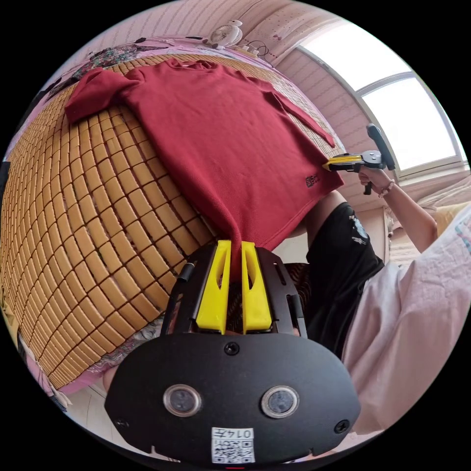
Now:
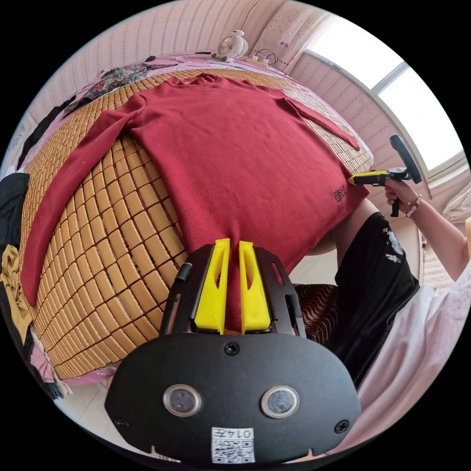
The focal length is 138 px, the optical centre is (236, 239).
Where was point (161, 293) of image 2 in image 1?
[159, 267]
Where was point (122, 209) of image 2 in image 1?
[115, 186]
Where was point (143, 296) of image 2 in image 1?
[141, 272]
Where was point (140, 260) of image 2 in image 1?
[136, 237]
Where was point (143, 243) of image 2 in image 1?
[138, 219]
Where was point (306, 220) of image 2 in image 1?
[283, 201]
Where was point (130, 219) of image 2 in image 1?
[124, 196]
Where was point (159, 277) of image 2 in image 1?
[156, 252]
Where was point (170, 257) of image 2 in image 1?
[167, 232]
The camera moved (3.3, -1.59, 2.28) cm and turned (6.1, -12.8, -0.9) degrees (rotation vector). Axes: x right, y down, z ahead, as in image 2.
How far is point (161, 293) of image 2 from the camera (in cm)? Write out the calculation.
Match in image 1: (159, 267)
Lens distortion: too large to triangulate
Estimated depth ≈ 15.6 cm
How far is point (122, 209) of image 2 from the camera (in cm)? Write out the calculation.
Match in image 1: (115, 186)
Lens distortion: too large to triangulate
Estimated depth ≈ 16.2 cm
